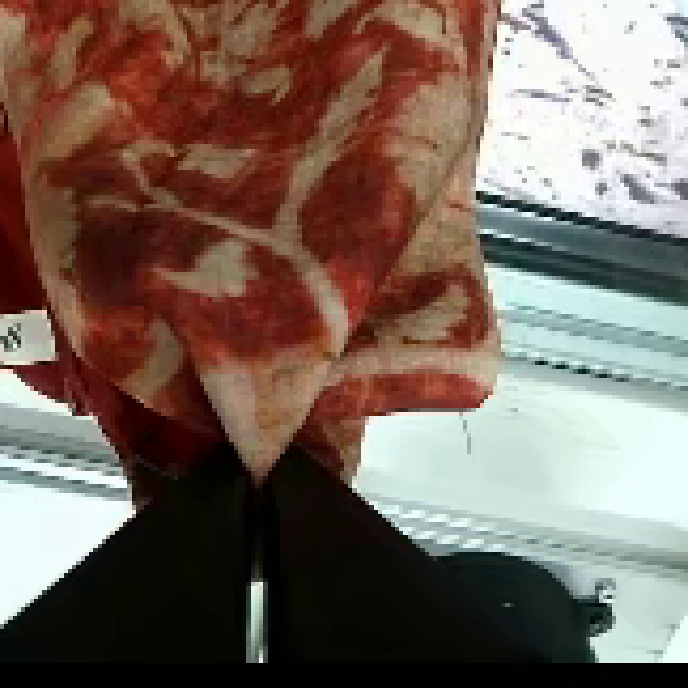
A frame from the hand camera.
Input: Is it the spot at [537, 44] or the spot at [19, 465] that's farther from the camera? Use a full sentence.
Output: Comparing the spot at [537, 44] with the spot at [19, 465], the object at greater depth is the spot at [19, 465].
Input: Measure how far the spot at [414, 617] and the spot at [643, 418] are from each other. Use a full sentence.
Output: Taking depth into account, the spot at [414, 617] and the spot at [643, 418] are 0.370 meters apart.
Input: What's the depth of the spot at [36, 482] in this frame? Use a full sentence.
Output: The distance from the camera to the spot at [36, 482] is 0.438 meters.
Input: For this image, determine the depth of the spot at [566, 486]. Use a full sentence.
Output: Measured from the camera, the spot at [566, 486] is 0.464 meters away.
